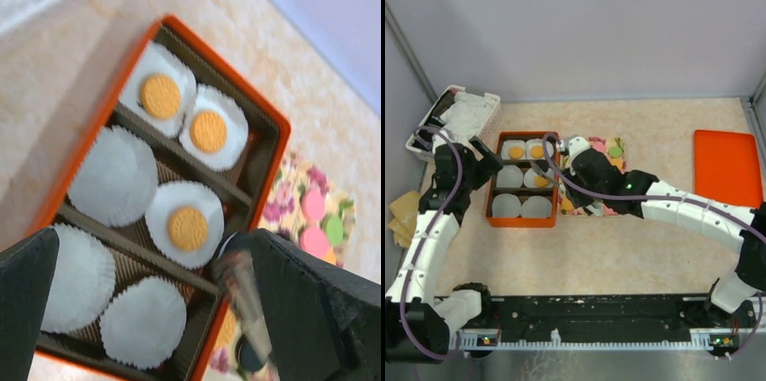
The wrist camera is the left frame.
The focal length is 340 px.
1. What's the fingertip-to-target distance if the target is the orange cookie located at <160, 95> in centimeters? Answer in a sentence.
The gap from the gripper tips to the orange cookie located at <160, 95> is around 25.0 cm.
